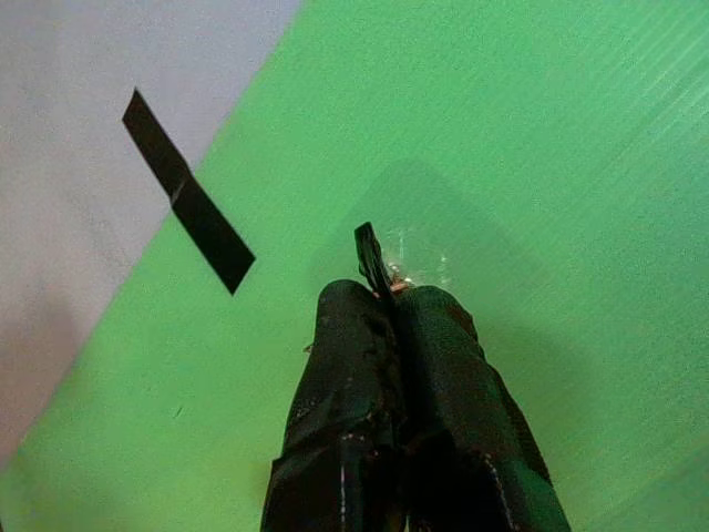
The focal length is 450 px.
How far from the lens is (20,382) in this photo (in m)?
0.24

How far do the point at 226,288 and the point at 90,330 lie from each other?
9.3 centimetres

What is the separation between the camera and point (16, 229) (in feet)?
0.84

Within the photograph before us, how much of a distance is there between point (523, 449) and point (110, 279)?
0.20 m

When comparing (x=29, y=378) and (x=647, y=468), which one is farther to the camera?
(x=29, y=378)

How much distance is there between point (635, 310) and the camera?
0.10 metres

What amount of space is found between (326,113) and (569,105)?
72mm

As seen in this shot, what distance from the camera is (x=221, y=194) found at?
6.64 inches

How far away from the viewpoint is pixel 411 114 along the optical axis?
0.13 m

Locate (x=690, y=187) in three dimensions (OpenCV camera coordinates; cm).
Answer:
(7.1, -1.5, 9.5)

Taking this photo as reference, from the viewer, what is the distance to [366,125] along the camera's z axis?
13.5 cm

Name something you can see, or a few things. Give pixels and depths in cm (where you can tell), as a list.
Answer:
- thin dark key [369,256]: 11.0 cm
- clear hook [418,261]

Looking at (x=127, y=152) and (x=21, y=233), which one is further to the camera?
(x=21, y=233)

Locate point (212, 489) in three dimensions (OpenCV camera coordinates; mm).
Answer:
(-52, 83, 162)

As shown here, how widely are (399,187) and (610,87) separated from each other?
5.6 cm

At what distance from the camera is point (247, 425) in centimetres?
15.4

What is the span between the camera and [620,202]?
101 millimetres

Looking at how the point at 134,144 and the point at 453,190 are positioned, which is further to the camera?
the point at 134,144
